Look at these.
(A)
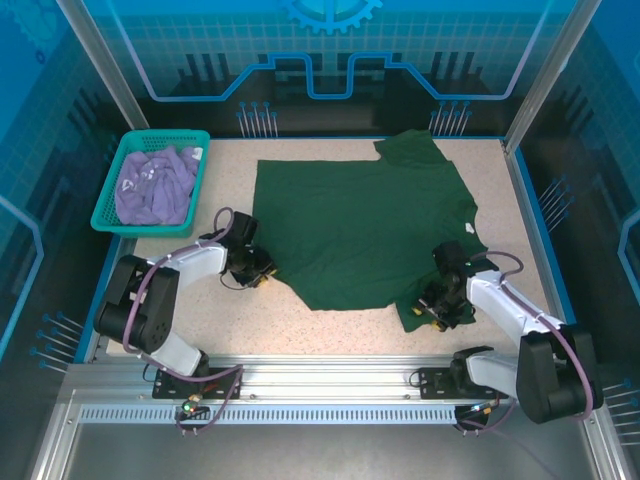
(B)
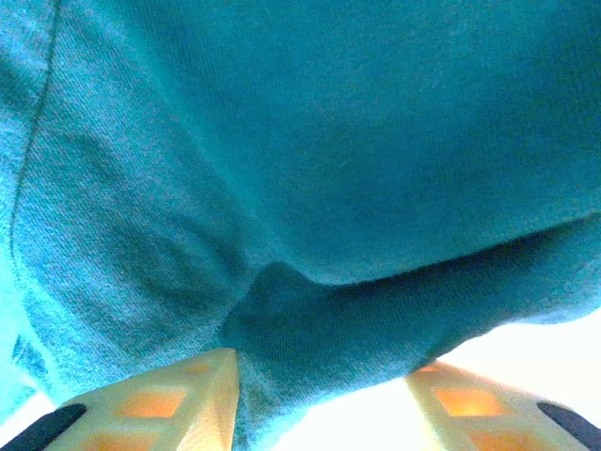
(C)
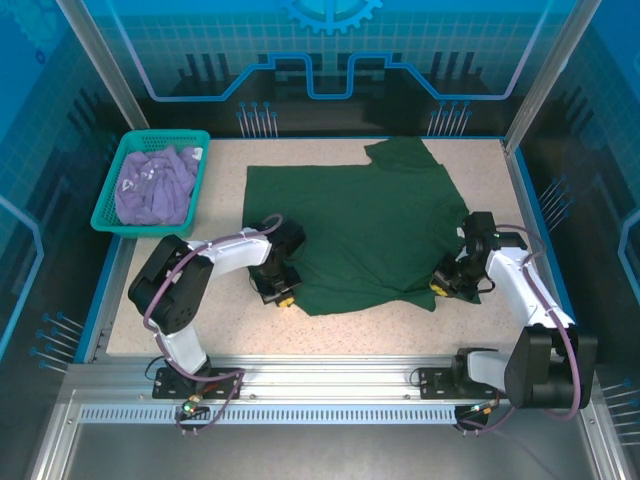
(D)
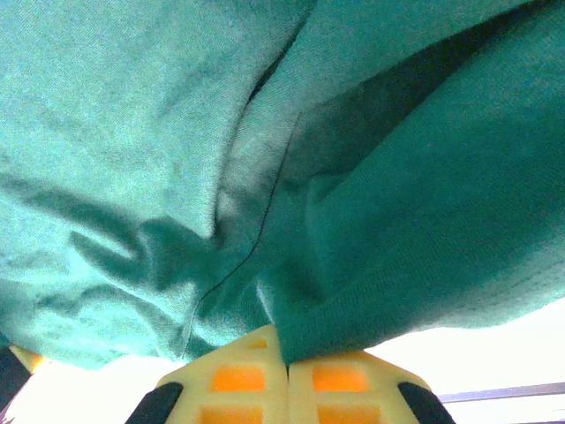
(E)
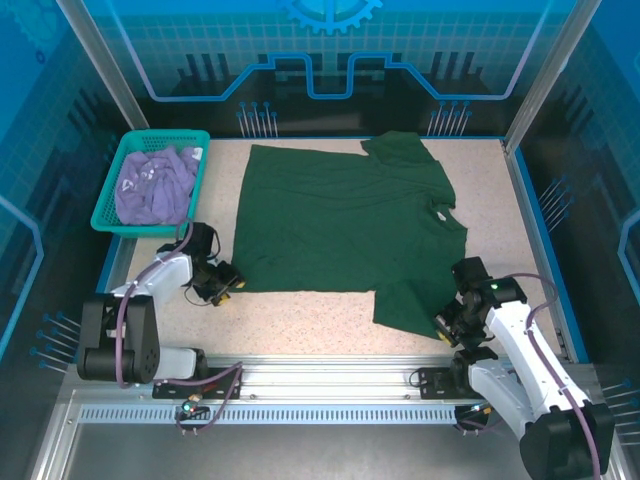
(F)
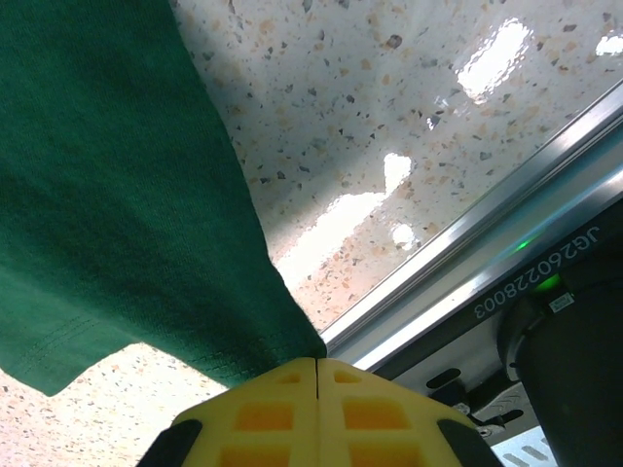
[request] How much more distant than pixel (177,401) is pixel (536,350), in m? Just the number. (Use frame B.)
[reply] 0.026
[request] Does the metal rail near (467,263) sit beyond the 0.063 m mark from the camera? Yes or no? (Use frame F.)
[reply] yes
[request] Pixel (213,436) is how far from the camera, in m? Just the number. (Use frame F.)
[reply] 0.059
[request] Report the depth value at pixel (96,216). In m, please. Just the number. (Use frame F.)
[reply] 0.119
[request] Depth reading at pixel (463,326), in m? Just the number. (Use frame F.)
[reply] 0.144
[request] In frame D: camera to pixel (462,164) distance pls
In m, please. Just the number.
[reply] 0.090
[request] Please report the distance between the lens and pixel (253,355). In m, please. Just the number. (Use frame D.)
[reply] 0.073
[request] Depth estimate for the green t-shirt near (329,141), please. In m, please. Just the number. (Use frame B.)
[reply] 0.076
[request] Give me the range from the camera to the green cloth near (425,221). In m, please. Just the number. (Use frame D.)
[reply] 0.090
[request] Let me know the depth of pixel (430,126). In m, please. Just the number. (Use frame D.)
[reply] 0.097
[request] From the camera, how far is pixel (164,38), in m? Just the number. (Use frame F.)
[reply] 0.099
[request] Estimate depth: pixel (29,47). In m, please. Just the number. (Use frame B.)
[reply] 0.076
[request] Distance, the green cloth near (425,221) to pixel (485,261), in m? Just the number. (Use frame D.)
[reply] 0.018
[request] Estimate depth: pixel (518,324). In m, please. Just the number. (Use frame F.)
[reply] 0.129
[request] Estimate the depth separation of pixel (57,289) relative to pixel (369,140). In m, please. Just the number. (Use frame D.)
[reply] 0.141
